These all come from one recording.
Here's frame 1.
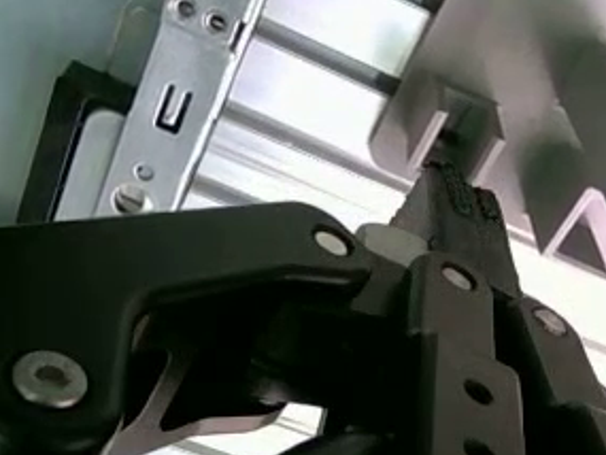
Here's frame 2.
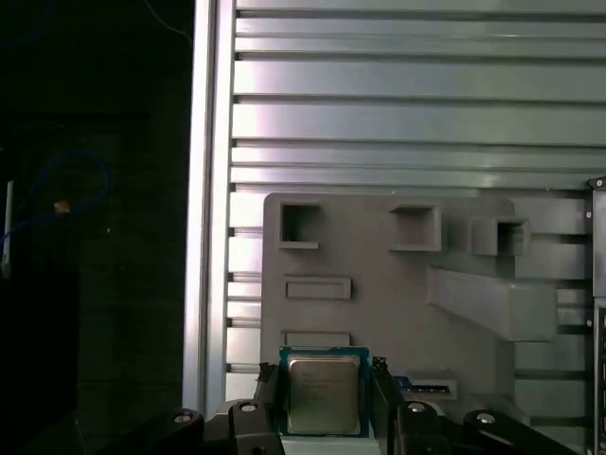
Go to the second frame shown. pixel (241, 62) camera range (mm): 340
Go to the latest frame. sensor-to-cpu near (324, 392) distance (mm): 148
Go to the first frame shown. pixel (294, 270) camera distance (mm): 108
